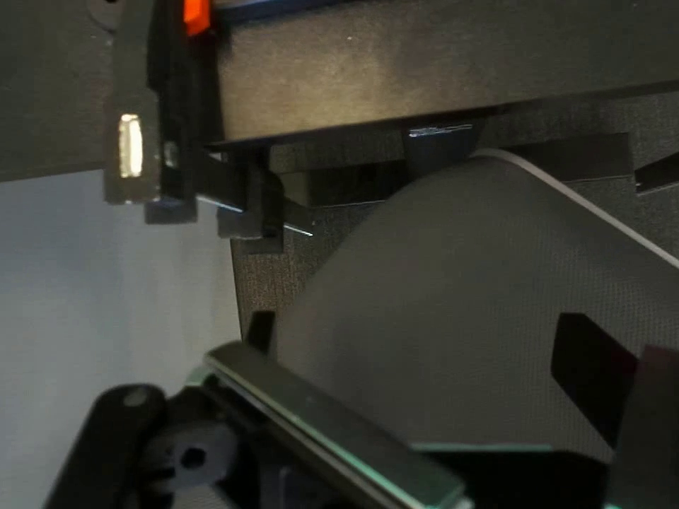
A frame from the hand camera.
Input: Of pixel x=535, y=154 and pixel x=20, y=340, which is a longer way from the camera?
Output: Pixel x=535, y=154
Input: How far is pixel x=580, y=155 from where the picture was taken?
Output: 747 mm
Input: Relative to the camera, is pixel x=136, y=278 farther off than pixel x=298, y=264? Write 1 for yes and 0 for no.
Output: 0
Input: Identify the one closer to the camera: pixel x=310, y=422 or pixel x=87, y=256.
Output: Pixel x=310, y=422
